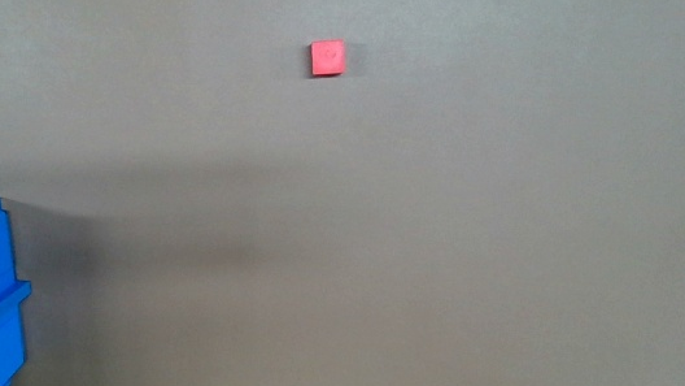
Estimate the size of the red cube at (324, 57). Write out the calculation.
Physical size ≈ 3.9 cm
Endpoints: (310, 57), (345, 57)
Size in the image = 345 - 310 = 35 px
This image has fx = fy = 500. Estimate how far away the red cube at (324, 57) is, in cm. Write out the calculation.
Depth = focal length · physical size / size in the image = 500 · 3.9 / 35 = 55.7 cm
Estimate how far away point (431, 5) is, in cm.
55.4
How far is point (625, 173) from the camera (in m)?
0.597
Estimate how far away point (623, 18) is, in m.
0.548
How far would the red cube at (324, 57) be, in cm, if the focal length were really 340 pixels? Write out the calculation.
Depth = focal length · physical size / size in the image = 340 · 3.9 / 35 = 37.9 cm
